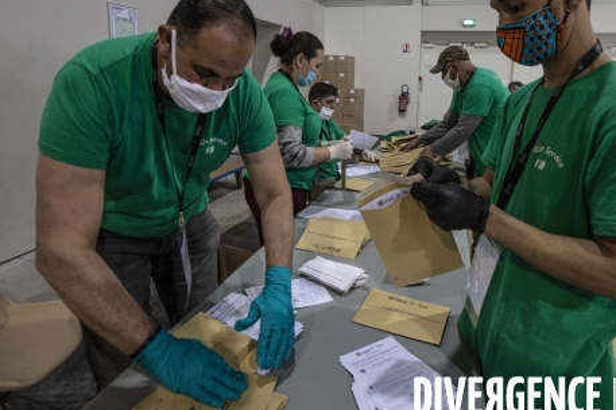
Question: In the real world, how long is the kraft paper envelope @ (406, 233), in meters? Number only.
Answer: 0.240

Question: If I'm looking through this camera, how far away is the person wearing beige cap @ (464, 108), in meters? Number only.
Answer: 2.331

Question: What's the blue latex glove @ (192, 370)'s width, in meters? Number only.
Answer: 0.102

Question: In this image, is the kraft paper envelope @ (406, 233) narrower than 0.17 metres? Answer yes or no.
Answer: yes

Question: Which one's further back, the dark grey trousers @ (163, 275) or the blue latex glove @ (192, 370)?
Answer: dark grey trousers

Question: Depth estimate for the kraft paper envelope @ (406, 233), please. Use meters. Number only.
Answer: 1.002

